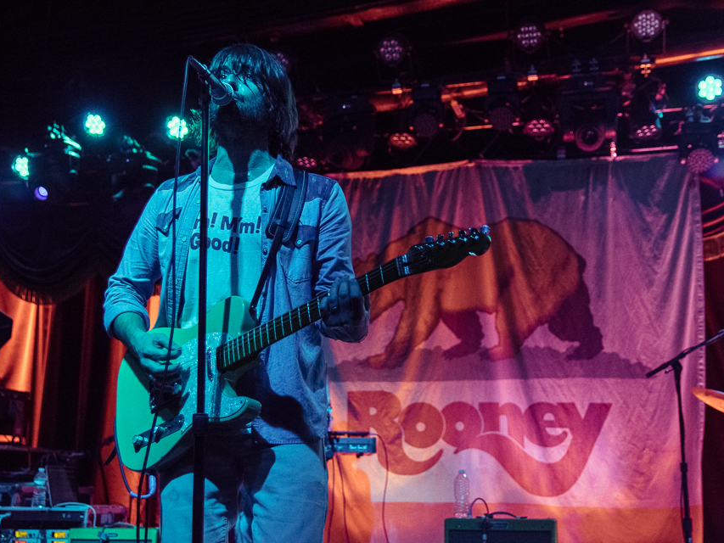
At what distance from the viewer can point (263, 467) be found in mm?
1890

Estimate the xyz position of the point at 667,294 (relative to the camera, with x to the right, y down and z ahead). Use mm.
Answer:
(2745, 210, 6398)

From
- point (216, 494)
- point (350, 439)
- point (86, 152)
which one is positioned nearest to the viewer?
point (216, 494)

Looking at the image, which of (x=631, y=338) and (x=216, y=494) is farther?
(x=631, y=338)

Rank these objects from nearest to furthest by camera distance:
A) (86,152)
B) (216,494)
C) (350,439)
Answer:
(216,494) → (350,439) → (86,152)

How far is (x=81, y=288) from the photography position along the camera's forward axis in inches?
299

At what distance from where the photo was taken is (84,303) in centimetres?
838

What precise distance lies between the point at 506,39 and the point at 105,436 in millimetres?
5892

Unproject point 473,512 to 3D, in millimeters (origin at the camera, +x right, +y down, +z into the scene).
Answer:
(976, 2113, 6259)

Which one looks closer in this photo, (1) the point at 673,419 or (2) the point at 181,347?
(2) the point at 181,347

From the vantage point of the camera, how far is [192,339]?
2.05 m

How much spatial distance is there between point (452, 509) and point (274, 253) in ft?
15.9

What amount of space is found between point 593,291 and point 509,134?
5.99 ft

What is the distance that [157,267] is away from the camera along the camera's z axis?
239cm

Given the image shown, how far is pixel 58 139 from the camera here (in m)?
7.00

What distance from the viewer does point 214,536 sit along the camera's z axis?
1878 millimetres

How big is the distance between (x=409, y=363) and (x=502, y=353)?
866 millimetres

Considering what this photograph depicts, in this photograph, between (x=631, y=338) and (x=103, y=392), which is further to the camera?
(x=103, y=392)

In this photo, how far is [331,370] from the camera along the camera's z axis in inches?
270

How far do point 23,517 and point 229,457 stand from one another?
4.24 metres

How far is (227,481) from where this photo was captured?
192cm

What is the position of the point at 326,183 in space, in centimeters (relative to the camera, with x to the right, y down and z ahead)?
(-11, -28, 228)

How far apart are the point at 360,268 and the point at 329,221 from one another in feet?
15.7
